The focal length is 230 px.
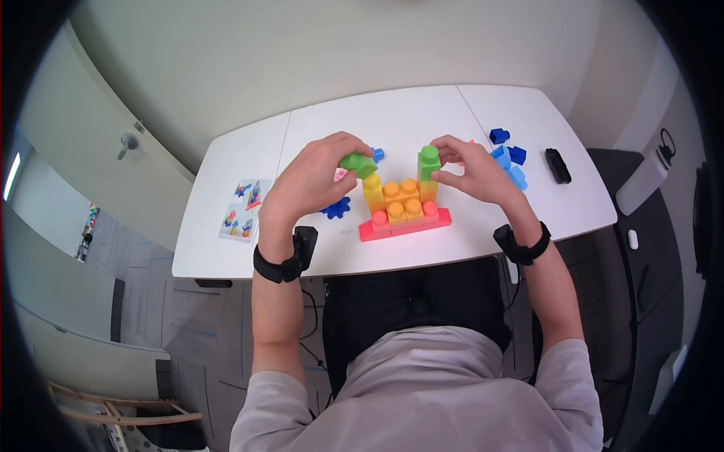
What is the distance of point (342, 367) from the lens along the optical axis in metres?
0.480

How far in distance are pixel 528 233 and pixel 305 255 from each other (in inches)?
13.32

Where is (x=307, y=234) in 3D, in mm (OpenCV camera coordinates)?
(-76, 21, 339)

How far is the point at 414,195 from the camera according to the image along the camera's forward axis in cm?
41.7

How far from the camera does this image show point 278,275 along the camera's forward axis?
28.8 cm

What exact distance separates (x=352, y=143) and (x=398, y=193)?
0.154 metres

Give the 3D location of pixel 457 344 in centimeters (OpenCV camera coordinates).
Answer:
(17.9, 22.6, 35.0)

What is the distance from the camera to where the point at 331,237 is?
510mm

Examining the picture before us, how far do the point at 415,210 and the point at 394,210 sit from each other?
1.54 inches

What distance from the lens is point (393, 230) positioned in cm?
45.4

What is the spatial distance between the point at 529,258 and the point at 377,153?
410 mm

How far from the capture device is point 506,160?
0.467 meters

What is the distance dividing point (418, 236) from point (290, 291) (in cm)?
28.0

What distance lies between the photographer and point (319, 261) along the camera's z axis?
49.4cm

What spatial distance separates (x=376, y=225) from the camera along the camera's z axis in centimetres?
44.1

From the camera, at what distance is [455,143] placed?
31.1 cm

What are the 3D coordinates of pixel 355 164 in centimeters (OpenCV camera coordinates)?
(-0.4, -8.0, 32.1)

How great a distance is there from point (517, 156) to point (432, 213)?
0.325 metres
